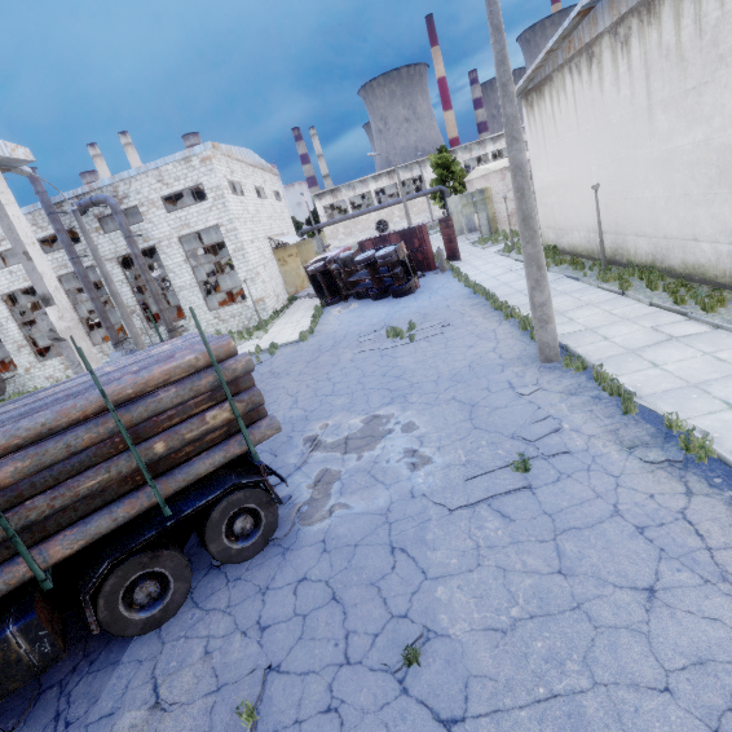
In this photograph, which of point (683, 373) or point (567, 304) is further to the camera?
point (567, 304)

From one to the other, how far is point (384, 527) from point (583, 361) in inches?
239

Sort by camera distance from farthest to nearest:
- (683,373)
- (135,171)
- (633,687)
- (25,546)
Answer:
(135,171), (683,373), (25,546), (633,687)

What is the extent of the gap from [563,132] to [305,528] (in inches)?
757

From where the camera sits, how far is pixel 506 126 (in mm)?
8758

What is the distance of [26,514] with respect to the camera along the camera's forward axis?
4.91 meters

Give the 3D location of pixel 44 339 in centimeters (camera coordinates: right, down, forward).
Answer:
(-3460, -294, 4386)

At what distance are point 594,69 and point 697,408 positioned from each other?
13.5 m

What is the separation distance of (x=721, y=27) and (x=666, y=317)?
6687 millimetres

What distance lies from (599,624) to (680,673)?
2.39 feet

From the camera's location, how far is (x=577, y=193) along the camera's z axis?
18.1 m

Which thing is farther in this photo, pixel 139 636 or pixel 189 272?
pixel 189 272

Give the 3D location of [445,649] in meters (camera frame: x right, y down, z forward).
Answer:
(0.89, 3.19, 4.77)

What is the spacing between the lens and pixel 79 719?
5.24 m

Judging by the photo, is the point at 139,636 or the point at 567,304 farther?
the point at 567,304

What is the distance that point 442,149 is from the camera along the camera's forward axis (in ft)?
149

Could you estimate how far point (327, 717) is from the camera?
4.48 meters

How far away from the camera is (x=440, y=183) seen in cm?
4635

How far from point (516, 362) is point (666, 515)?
5.90 metres

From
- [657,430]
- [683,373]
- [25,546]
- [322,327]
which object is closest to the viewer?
[25,546]

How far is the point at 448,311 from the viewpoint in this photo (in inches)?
696

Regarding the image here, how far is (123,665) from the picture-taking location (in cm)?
580

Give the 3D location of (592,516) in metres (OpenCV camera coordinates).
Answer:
(3.15, 2.08, 5.87)
